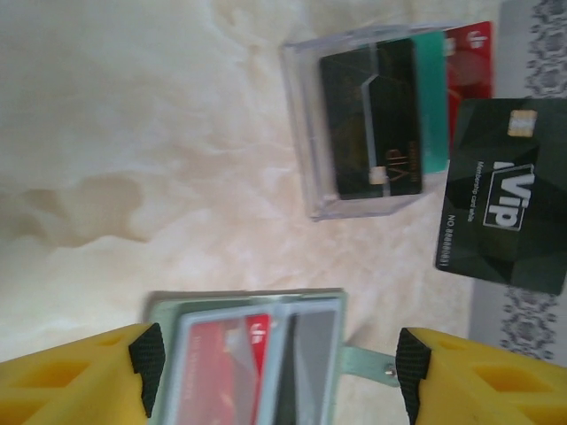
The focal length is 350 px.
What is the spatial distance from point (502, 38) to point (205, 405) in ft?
2.46

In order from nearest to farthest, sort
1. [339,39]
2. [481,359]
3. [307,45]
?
[481,359] < [307,45] < [339,39]

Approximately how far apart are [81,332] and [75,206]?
4.6cm

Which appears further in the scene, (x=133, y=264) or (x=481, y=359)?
(x=133, y=264)

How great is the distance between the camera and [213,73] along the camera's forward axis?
161 mm

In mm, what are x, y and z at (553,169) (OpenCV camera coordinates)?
(120, -20, 150)

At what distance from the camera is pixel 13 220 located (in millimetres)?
110

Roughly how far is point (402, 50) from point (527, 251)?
12.3 cm

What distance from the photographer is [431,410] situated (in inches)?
2.92

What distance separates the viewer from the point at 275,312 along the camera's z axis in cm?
19.5

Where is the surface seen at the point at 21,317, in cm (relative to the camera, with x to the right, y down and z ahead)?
(-8.4, 3.3, 11.3)

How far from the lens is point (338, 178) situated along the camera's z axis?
0.23m

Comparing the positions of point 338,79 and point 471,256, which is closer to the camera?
point 471,256

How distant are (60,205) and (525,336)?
67.8 centimetres

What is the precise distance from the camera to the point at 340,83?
211 mm

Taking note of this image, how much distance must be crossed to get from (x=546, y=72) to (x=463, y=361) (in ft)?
2.29

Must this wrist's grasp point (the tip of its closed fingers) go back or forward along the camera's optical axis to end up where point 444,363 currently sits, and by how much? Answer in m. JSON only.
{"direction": "back", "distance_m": 0.024}

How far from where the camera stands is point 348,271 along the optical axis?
0.27 metres

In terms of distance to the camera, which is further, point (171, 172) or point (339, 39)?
point (339, 39)

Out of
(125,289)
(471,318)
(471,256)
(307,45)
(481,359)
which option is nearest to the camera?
(481,359)

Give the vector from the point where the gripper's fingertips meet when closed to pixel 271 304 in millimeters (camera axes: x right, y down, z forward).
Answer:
(-4, 15, 101)

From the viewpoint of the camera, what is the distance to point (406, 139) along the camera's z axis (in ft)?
0.68

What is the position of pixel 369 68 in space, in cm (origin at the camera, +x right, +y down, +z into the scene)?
(5.3, -8.5, 20.1)

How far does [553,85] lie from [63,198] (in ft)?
2.36

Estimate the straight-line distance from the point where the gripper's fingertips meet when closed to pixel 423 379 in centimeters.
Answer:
3.6

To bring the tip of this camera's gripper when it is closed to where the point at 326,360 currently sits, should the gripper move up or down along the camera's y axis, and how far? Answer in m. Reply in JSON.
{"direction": "down", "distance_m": 0.065}

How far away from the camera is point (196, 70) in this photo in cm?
15.5
